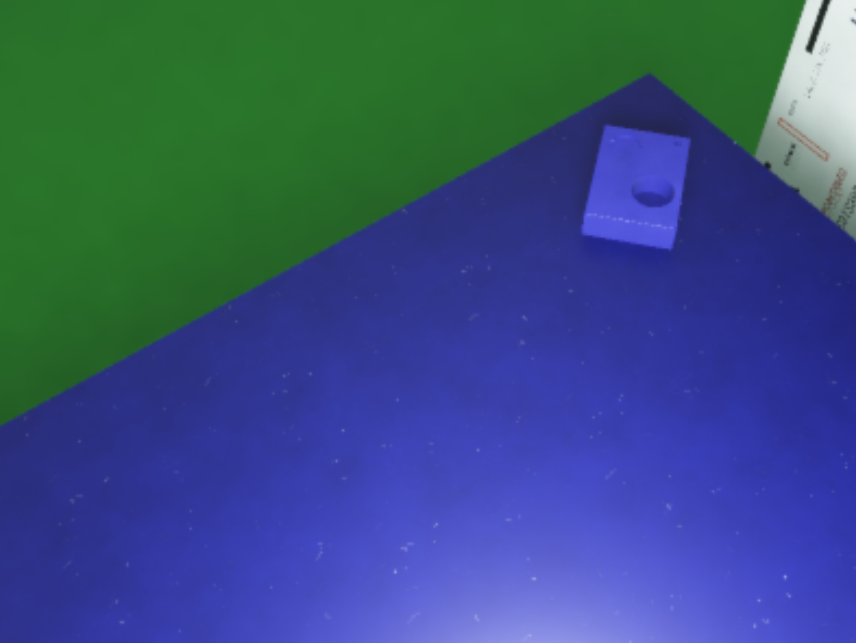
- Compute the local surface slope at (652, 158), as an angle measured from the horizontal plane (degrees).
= 1
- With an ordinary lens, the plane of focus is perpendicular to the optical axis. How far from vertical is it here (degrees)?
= 56
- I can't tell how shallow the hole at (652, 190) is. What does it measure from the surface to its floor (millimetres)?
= 30
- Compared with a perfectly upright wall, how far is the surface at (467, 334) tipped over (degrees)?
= 90
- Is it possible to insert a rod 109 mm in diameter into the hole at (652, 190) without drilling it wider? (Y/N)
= N
